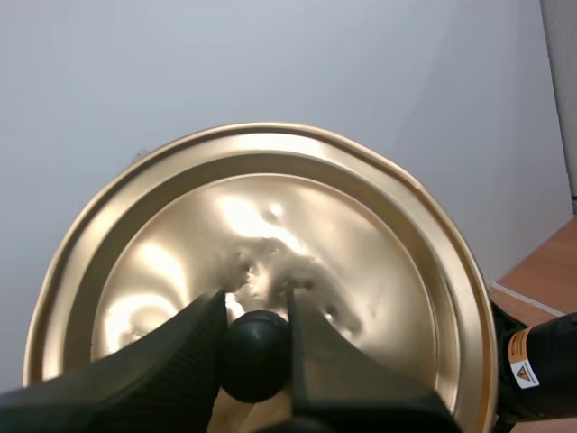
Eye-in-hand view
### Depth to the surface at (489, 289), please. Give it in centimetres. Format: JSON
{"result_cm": 67.6}

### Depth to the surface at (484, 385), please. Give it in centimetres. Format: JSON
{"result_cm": 12.4}

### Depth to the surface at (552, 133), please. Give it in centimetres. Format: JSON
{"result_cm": 66.0}

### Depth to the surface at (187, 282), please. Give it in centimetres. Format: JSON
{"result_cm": 13.4}

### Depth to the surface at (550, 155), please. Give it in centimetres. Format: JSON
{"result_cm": 67.3}

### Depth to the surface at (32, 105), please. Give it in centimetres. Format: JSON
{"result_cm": 31.8}

